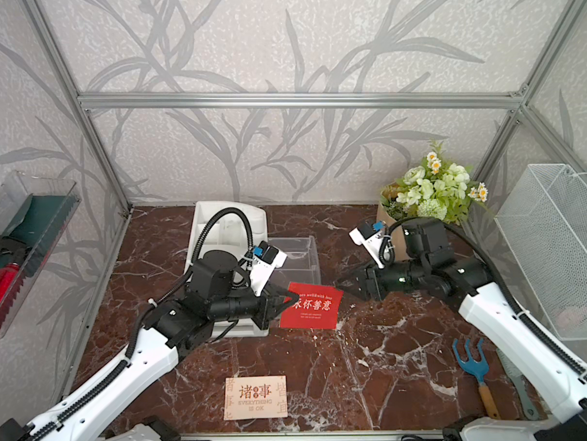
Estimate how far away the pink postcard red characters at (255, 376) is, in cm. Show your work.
Edge pixels: (225, 376), (285, 375)
Physical size ≈ 14.5 cm
Size in the image = √((285 - 225)² + (376 - 375)²) = 60 px
Focal length ≈ 360 px
Distance from the camera = focal length · physical size / size in the image = 360 · 14.5 / 60 = 87.0 cm
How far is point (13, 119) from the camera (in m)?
0.764
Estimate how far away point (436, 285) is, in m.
0.559
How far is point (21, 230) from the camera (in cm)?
71.7
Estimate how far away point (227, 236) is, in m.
0.878
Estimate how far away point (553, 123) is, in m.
0.889
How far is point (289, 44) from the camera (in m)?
0.878
